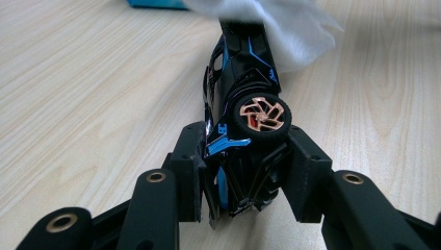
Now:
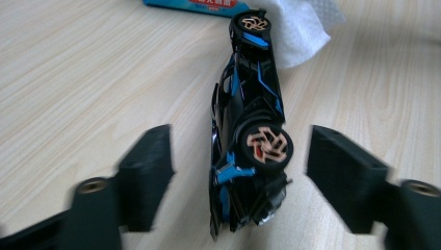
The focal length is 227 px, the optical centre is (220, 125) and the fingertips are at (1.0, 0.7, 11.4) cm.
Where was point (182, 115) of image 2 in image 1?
[170, 109]
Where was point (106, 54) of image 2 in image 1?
[92, 56]
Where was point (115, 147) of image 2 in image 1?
[101, 147]
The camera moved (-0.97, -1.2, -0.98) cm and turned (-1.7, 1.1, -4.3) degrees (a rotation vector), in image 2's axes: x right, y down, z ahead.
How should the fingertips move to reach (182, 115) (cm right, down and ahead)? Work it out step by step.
Match in image 1: (170, 109)
Lens distortion: small
Corrected for the turn = (170, 109) rotated by (1.7, -1.1, 4.3) degrees = (167, 98)
Disparity in y = 98 − 115 = -17 px
Pixels from centre = 98 − 125 = -27 px
Depth = (focal length × move down − pixels from centre × move ahead) / disparity = (227 × (-1.2) − (-27) × (-0.98)) / (-17) = (-272.4 − 26.46) / (-17) = -298.86 / (-17) = 17.6 cm
Right of the camera = (x − centre x) × depth / focal length = (182 − 220) × 17.6 / 227 = -2.9 cm
Down from the camera = (y − centre y) × depth / focal length = (115 − 125) × 17.6 / 227 = -0.8 cm
Offset = (right, down, depth) − fingertips = (-2.9, -0.8, 17.6) − (1.0, 0.7, 11.4) = (-3.9, -1.5, 6.2) cm
Between the fingers? no
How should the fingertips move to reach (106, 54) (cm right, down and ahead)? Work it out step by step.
Match in image 1: (92, 56)
Lens distortion: small
Corrected for the turn = (92, 56) rotated by (1.7, -1.1, 4.3) degrees = (91, 38)
Disparity in y = 38 − 54 = -16 px
Pixels from centre = 38 − 125 = -87 px
Depth = (focal length × move down − pixels from centre × move ahead) / disparity = (227 × (-1.2) − (-87) × (-0.98)) / (-16) = (-272.4 − 85.26) / (-16) = -357.66 / (-16) = 22.4 cm
Right of the camera = (x − centre x) × depth / focal length = (106 − 220) × 22.4 / 227 = -11.2 cm
Down from the camera = (y − centre y) × depth / focal length = (54 − 125) × 22.4 / 227 = -7.0 cm
Offset = (right, down, depth) − fingertips = (-11.2, -7.0, 22.4) − (1.0, 0.7, 11.4) = (-12.2, -7.7, 11.0) cm
Between the fingers? no
